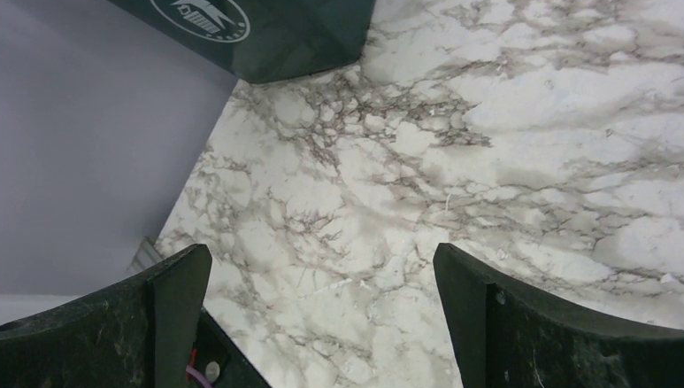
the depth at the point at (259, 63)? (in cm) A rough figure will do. 62 centimetres
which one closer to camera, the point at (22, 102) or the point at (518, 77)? the point at (518, 77)
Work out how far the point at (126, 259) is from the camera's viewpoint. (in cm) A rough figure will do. 79 centimetres
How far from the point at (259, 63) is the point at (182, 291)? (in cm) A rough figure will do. 56 centimetres
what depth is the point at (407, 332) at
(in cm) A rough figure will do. 40 centimetres
